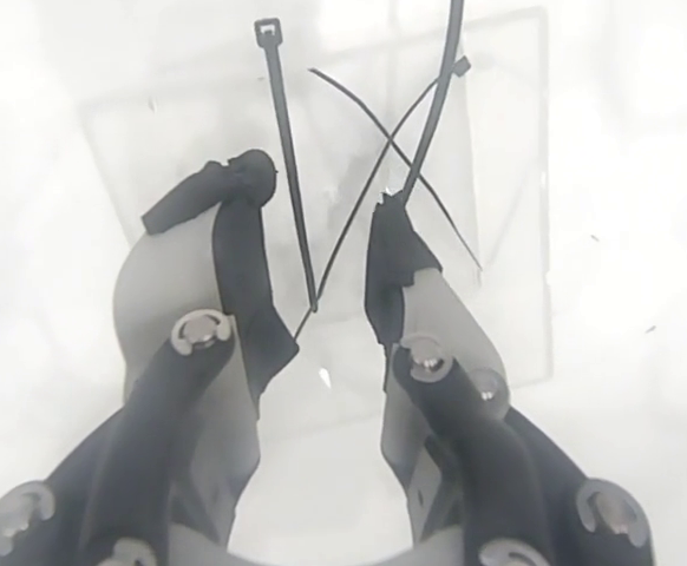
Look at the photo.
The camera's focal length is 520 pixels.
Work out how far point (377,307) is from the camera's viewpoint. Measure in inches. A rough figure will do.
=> about 5 in
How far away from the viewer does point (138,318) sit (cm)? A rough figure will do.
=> about 11 cm
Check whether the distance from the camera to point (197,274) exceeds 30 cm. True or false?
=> false
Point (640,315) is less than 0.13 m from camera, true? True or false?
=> false
